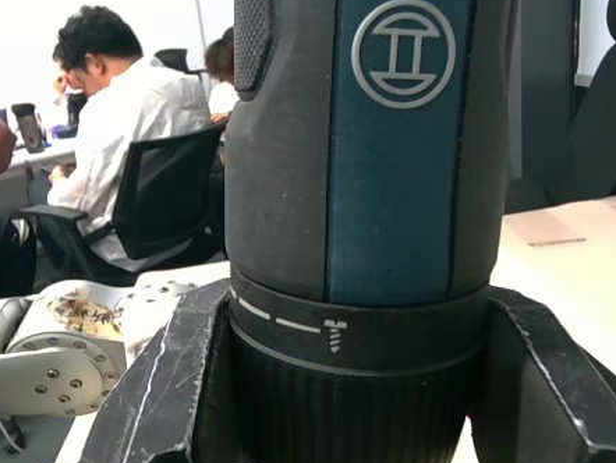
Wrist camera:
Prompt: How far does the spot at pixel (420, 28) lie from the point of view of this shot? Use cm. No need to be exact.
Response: 6 centimetres or so.

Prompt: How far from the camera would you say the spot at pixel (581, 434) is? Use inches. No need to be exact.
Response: Approximately 2 inches.

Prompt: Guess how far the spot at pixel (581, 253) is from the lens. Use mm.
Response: Somewhere near 538 millimetres.

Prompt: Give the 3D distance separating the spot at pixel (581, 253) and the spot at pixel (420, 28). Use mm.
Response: ~544 millimetres

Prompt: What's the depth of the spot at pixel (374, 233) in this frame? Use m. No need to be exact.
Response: Around 0.07 metres.

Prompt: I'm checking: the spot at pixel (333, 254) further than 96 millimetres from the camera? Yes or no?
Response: No

